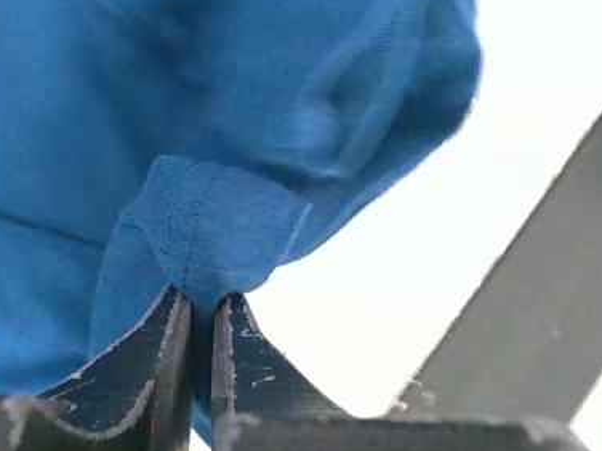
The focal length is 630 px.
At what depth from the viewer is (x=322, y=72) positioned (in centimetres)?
13.7

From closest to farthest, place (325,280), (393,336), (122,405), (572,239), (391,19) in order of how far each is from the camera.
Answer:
1. (122,405)
2. (391,19)
3. (325,280)
4. (393,336)
5. (572,239)

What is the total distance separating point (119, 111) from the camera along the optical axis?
21.0 cm

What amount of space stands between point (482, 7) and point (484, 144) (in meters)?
0.06

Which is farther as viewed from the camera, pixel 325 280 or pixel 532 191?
pixel 532 191

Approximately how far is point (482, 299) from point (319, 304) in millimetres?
96

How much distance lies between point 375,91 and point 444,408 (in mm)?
223

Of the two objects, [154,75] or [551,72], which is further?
[551,72]

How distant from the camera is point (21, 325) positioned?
20.4 cm

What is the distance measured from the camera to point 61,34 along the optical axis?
196 millimetres

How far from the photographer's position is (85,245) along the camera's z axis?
0.21 m

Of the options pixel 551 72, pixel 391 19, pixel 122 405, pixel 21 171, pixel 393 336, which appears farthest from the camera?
pixel 551 72

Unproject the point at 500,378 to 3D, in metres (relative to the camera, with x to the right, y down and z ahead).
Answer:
(0.103, 0.079, 0.338)

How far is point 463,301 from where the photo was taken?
0.32 meters

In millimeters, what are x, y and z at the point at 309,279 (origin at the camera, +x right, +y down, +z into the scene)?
(3, 22, 266)

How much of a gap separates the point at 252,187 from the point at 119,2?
109 millimetres

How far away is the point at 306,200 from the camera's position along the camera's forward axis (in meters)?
0.14

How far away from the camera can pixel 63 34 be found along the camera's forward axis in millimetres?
196

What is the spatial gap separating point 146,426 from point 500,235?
0.28 m

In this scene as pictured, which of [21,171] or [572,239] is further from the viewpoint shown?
[572,239]

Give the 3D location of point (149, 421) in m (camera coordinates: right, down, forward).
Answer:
(-0.017, 0.022, 0.070)

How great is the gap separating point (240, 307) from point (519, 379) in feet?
0.87

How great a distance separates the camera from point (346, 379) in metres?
0.29
